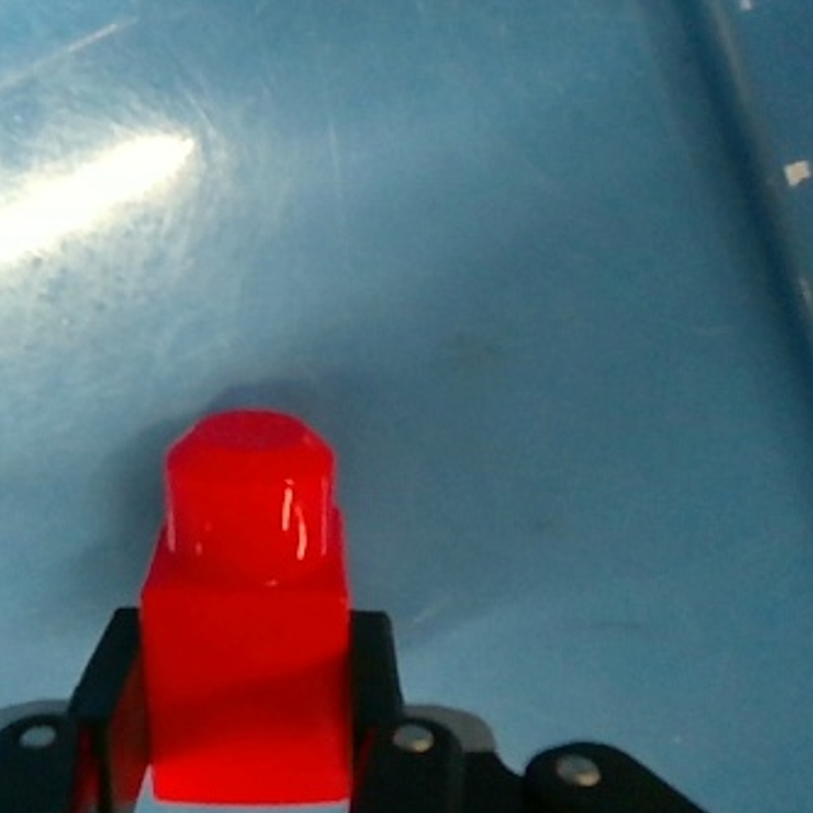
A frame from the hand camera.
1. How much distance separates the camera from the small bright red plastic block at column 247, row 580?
About 138 mm
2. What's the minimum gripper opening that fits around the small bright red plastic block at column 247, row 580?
About 30 mm
